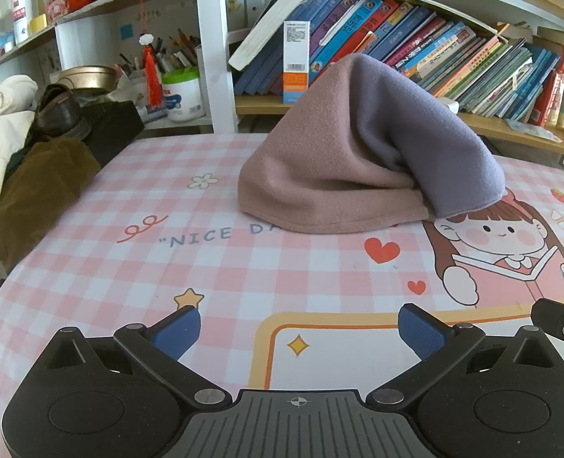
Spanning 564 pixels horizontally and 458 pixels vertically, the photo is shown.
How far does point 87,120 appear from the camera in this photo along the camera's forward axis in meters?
0.43

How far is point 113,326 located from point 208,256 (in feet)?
0.35

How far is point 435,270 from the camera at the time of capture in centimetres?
24.3

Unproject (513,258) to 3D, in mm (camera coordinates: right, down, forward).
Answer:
(235, 30, 244)

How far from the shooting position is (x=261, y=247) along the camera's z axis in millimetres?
279

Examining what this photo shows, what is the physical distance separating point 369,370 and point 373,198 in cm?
16.6

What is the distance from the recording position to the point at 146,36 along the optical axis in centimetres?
40.8

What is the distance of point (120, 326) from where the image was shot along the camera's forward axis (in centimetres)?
21.4

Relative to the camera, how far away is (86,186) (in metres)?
0.40

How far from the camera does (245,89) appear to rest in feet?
1.72

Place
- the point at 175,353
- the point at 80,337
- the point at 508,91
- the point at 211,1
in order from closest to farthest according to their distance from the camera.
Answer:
the point at 80,337 → the point at 175,353 → the point at 211,1 → the point at 508,91

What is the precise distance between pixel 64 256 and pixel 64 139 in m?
0.19

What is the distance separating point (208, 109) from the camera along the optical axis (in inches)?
21.79

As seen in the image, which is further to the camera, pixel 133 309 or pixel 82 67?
pixel 82 67

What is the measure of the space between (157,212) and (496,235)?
15.00 inches

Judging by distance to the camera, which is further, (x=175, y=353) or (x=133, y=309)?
(x=133, y=309)

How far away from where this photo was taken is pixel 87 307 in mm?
229

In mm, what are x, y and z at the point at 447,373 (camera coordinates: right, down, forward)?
(40, 36, 61)

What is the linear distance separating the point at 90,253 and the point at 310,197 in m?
0.24

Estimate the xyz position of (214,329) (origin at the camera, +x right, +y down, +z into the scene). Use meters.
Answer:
(-0.050, 0.074, 0.214)

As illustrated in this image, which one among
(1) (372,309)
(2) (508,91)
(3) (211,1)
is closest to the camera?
(1) (372,309)

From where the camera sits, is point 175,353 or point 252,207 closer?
point 175,353

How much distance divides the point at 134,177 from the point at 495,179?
44.5 centimetres
